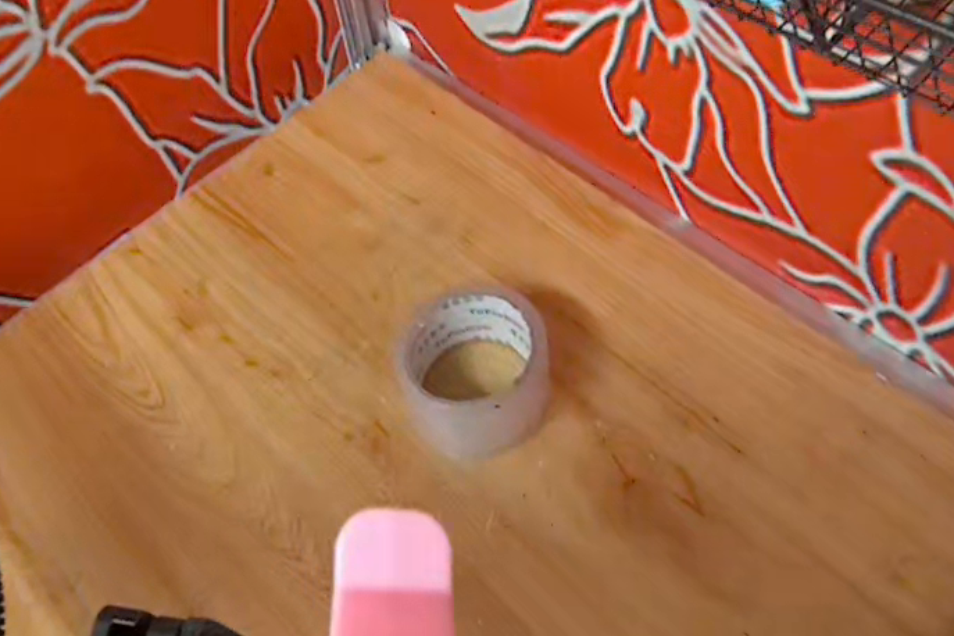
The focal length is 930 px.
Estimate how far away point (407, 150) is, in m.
0.735
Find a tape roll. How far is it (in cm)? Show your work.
Position in the image: (471, 332)
Opposite edges: (455, 292), (498, 452)
Apparent size = √((498 - 455)² + (452 - 292)²) = 166 px
True size ≈ 10.2 cm
Depth = focal length · true size / apparent size = 930 · 10.2 / 166 = 57.1 cm
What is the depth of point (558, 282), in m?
0.635
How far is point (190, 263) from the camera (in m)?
0.717
